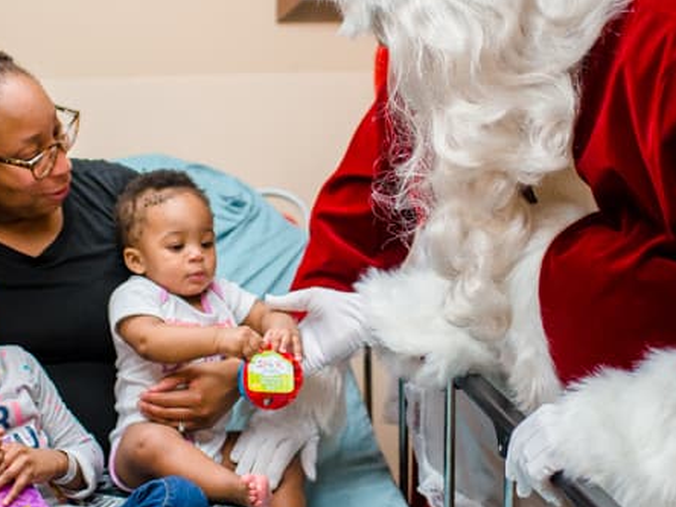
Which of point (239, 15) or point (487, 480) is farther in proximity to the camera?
point (239, 15)

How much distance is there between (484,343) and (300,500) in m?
0.53

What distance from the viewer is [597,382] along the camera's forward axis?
1.37 meters

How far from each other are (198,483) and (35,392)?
0.32m

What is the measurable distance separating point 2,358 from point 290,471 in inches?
21.1

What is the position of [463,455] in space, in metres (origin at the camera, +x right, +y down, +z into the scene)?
(0.21, 0.34, 1.87)

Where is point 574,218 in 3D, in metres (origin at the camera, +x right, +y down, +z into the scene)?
(0.33, -0.05, 1.53)

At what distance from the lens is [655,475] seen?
127 cm

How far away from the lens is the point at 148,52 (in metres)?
3.06

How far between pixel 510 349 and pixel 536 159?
307 mm

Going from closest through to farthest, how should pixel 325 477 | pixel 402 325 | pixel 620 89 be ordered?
pixel 620 89 → pixel 402 325 → pixel 325 477

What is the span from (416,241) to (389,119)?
23 cm

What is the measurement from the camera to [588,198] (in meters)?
1.56

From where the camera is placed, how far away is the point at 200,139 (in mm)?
3124

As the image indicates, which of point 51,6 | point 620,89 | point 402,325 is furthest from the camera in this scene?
point 51,6

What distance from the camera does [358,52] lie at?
3.15m

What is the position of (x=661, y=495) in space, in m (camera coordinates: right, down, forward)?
(0.37, 0.27, 1.27)

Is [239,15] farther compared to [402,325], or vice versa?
[239,15]

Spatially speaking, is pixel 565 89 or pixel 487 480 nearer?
pixel 565 89

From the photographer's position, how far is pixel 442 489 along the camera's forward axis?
1.95 metres

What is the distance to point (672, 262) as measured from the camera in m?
1.32

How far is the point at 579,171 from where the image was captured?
1448 millimetres

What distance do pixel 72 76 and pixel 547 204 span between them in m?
1.84
